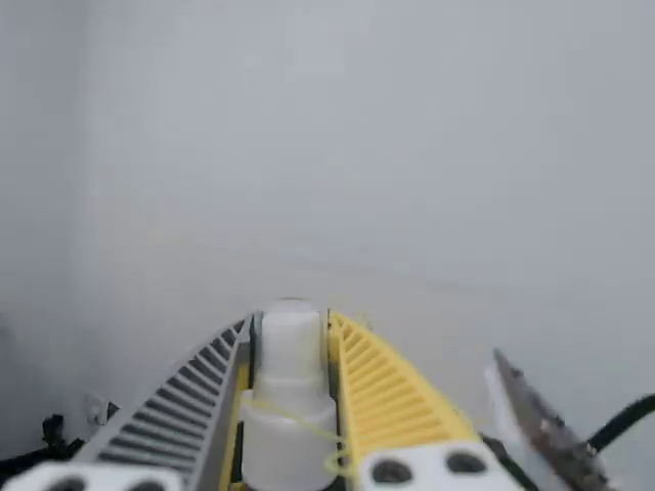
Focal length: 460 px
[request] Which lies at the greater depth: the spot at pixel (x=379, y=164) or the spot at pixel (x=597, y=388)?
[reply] The spot at pixel (x=379, y=164).
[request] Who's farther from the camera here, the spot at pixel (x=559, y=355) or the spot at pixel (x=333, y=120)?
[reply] The spot at pixel (x=333, y=120).
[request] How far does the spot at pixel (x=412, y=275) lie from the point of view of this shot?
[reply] About 58.1 cm.
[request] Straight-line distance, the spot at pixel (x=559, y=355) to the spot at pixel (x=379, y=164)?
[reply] About 29.9 cm.
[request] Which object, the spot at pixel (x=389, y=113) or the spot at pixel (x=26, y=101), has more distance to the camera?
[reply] The spot at pixel (x=26, y=101).
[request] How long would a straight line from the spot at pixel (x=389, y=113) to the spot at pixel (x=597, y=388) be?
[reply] About 38.1 cm.
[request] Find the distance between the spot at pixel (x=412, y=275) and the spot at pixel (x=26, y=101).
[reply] About 78.6 cm.
